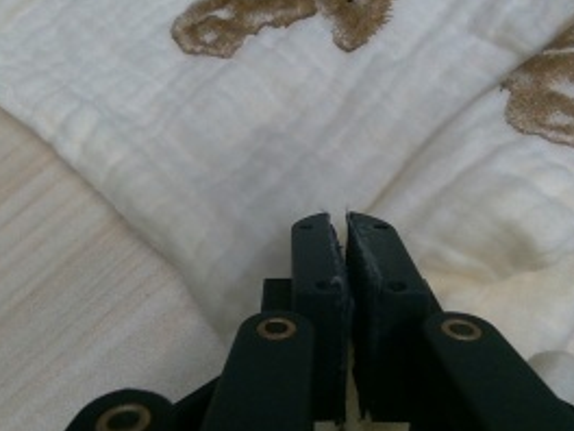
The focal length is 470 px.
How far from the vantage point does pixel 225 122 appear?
0.137 metres

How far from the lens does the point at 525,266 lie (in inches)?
3.60

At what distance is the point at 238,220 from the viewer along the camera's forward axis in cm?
12.4

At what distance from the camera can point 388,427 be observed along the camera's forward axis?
3.18 inches

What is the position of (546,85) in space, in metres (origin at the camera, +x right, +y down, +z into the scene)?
(0.062, -0.031, 0.111)

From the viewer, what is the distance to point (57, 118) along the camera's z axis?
0.461 feet

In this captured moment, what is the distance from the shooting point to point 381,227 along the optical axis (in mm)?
92

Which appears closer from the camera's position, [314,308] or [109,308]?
[314,308]

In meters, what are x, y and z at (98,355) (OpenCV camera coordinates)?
(-0.045, 0.033, 0.112)

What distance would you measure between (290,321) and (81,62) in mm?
119

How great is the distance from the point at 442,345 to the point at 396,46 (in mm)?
106

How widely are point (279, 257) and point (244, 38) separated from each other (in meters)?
0.075

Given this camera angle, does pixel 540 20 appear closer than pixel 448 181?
No

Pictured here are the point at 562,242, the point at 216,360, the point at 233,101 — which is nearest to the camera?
the point at 562,242

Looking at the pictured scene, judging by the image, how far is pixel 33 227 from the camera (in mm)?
127

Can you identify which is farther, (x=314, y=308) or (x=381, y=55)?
(x=381, y=55)

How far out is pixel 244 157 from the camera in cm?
13.2

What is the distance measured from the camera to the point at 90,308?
0.384 feet

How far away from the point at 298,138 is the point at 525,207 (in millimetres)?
64

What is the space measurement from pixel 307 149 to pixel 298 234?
46 millimetres

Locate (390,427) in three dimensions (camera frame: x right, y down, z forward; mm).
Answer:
(18, 37, 81)

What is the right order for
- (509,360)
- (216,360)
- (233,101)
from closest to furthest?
(509,360) → (216,360) → (233,101)

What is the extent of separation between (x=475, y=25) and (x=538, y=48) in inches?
0.82
